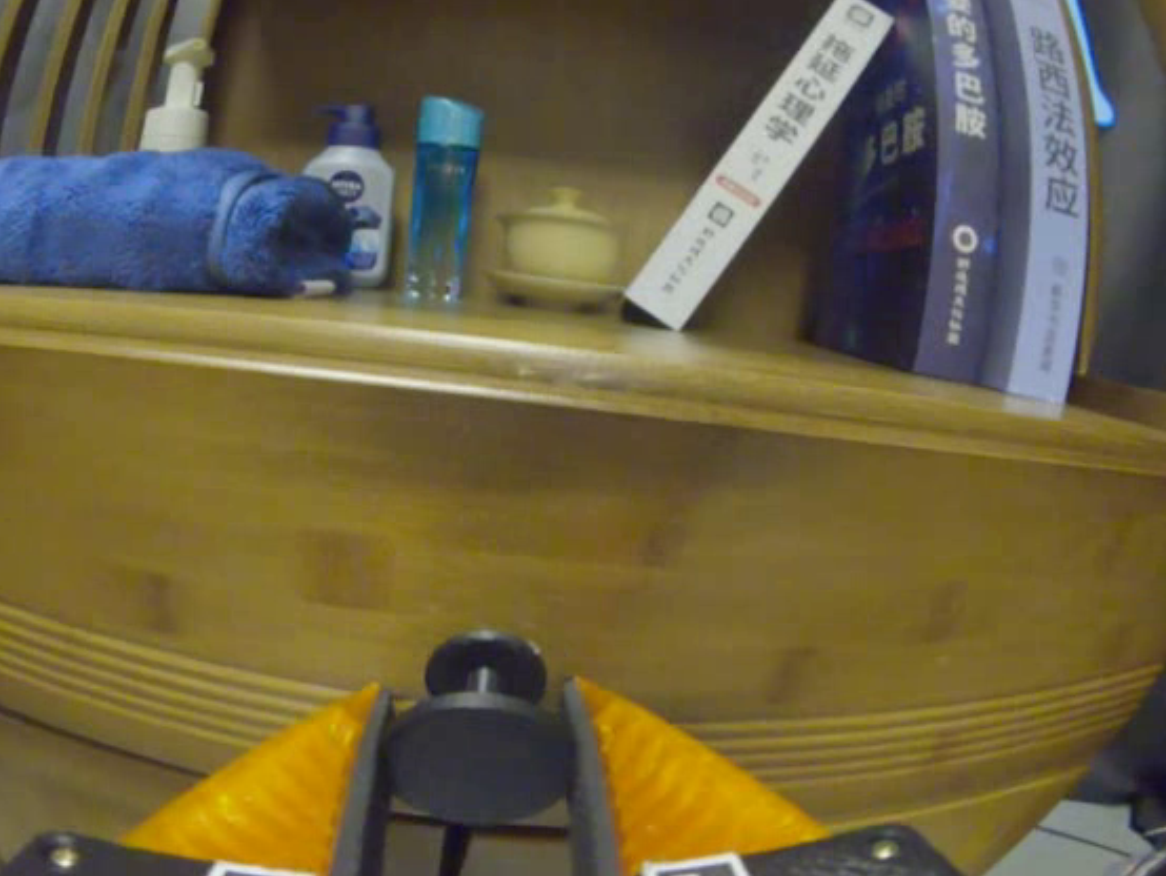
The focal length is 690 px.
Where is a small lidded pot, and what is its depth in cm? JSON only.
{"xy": [563, 247], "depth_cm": 38.1}
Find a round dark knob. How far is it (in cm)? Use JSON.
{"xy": [478, 742], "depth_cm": 11.6}
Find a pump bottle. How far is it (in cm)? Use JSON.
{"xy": [179, 97], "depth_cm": 38.0}
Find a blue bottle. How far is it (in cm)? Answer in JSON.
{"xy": [443, 198], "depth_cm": 40.4}
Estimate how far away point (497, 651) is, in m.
0.140
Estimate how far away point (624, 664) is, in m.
0.147
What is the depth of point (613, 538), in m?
0.142
